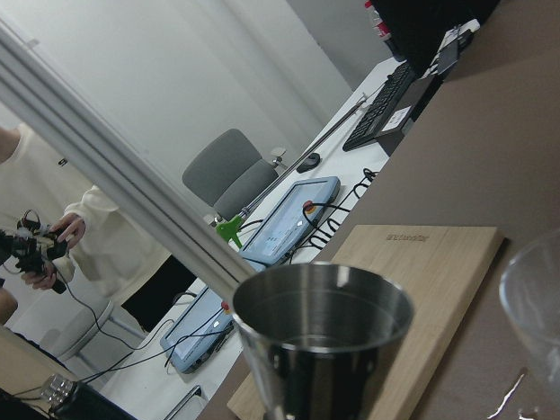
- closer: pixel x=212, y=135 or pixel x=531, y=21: Pixel x=531, y=21
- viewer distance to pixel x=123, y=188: 1.7 feet
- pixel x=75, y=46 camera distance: 7.6 feet
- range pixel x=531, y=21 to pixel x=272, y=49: 6.1 feet
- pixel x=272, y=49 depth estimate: 8.2 feet
